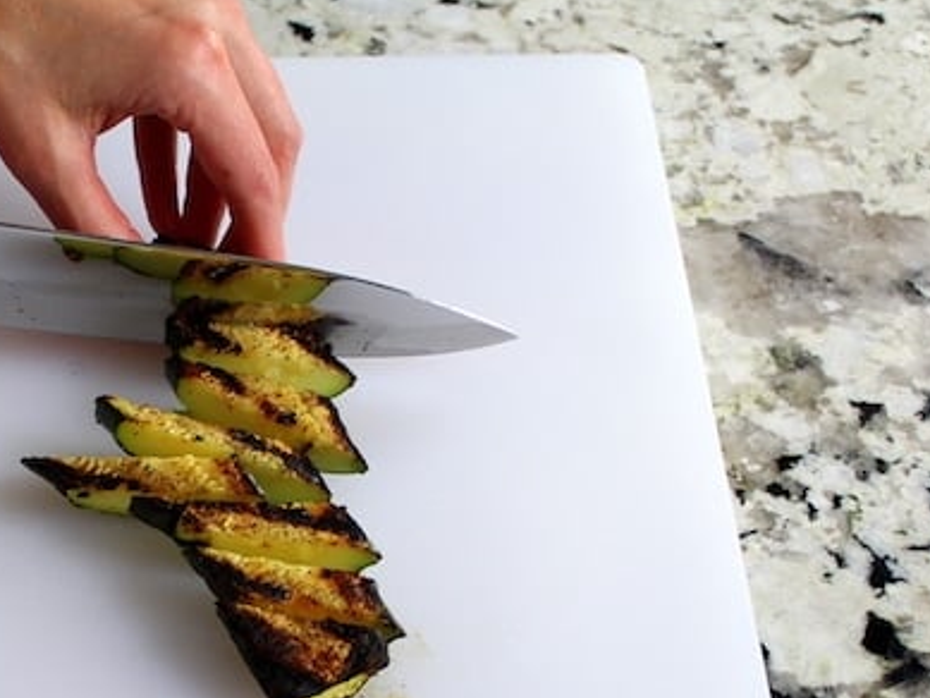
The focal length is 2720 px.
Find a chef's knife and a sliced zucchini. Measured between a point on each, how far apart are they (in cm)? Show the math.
Chef's knife: at (120, 283), depth ~ 83.0 cm
Sliced zucchini: at (264, 529), depth ~ 78.8 cm
Difference in the image plane ~ 8.9 cm
Depth difference = 83.0 - 78.8 = 4.2 cm
Total distance = sqrt(difference in the image plane**2 + depth difference**2) = sqrt(8.9**2 + 4.2**2) = 9.8 cm
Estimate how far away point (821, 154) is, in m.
0.948
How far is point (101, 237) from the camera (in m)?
0.808
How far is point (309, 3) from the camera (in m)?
1.009
